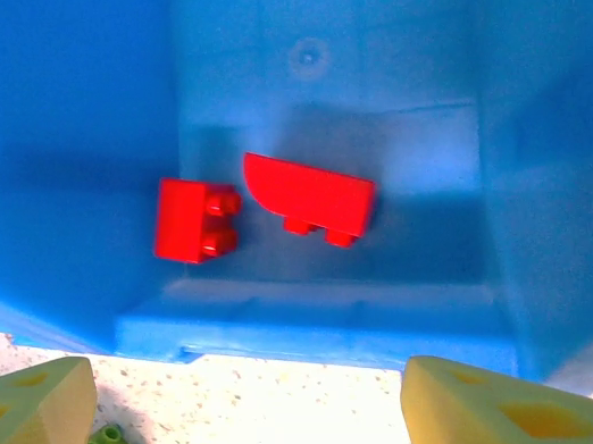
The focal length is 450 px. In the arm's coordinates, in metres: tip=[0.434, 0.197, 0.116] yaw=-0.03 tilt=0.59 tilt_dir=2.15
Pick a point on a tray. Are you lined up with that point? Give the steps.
Tray: at (330, 328)
Going straight down, the gripper lands at: (303, 326)
Error right in the image ≈ 0.009 m
Error up in the image ≈ 0.000 m
Image right, in the arm's axes = (cos(yaw), sin(yaw)) = (cos(-0.03), sin(-0.03)) = (1.000, -0.030)
Image up, in the arm's axes = (-sin(yaw), cos(yaw)) = (0.030, 1.000)
Move = error right * image right + error up * image up = 0.009 * (1.000, -0.030) + 0.000 * (0.030, 1.000) = (0.009, 0.000) m
Goal = tip + move = (0.434, 0.197) + (0.009, 0.000) = (0.443, 0.197) m
Length of the move = sqrt(0.009^2 + 0.000^2) = 0.009 m
Lined up (within 0.02 m)? 0.009 < 0.02, so yes
